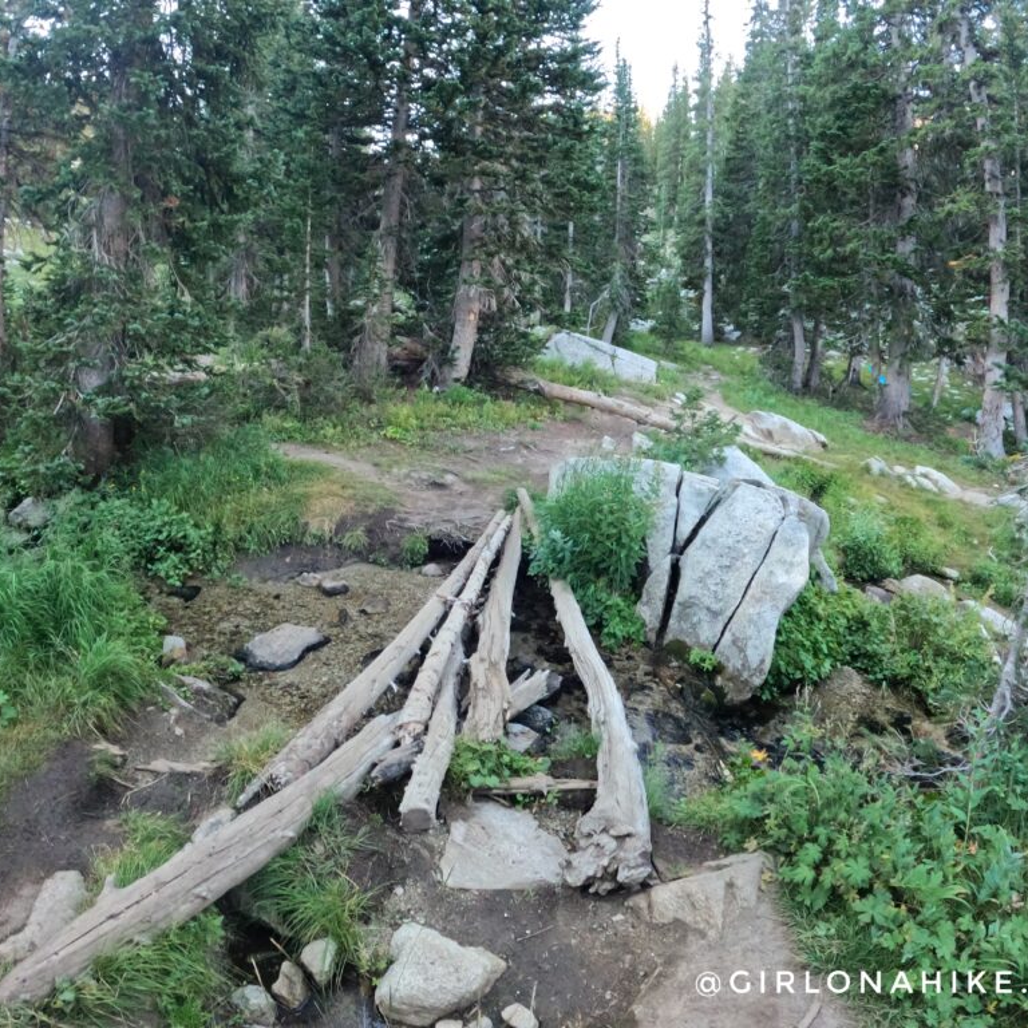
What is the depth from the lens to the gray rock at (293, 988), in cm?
410.5
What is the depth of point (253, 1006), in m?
3.982
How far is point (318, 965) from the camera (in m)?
4.207
